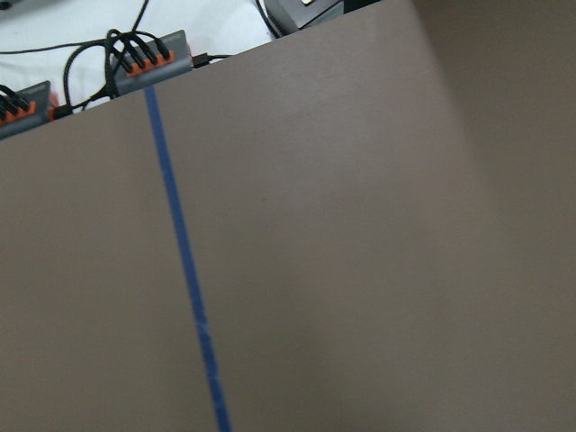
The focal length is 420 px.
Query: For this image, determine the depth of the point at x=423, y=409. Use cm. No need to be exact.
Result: Maybe 31 cm.
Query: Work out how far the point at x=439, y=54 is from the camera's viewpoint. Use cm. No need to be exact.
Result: 35 cm from the camera.
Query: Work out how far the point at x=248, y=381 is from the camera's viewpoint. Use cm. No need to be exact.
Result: It's about 33 cm away.
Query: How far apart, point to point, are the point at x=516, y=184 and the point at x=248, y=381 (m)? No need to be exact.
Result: roughly 0.26 m
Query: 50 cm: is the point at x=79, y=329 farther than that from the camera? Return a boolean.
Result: false
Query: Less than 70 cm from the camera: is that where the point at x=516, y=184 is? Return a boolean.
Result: true
